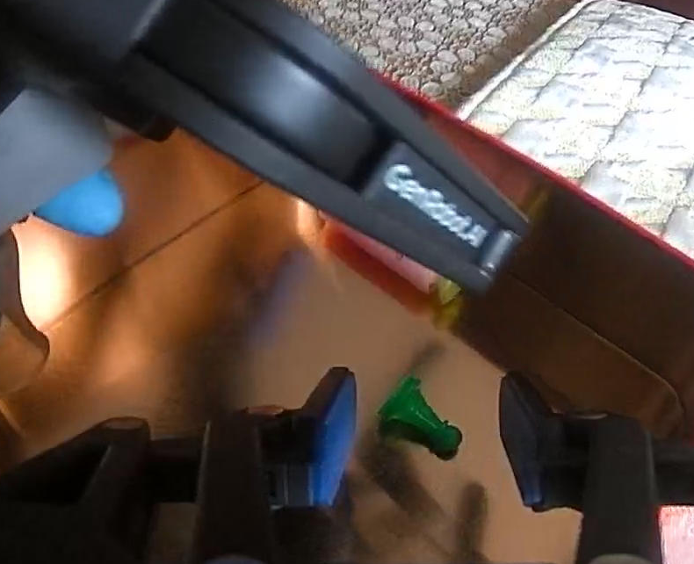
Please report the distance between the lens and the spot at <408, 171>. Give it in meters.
0.102 m from the camera.
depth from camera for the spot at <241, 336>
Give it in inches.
8.8 in, roughly.
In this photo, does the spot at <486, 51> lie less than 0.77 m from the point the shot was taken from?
yes
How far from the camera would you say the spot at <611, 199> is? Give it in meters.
0.273 m, roughly.
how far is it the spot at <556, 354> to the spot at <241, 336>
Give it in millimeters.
roughly 107 mm
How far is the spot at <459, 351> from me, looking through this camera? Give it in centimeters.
About 21.8 cm.
